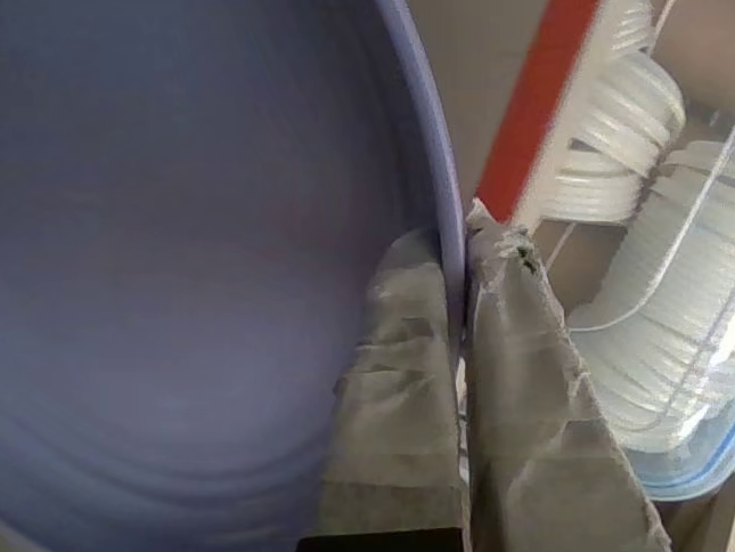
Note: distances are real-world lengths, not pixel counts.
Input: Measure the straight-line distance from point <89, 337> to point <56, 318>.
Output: 0.009 metres.
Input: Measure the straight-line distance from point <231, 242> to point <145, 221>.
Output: 0.022 metres.
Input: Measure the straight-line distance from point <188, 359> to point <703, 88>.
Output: 0.282 metres.
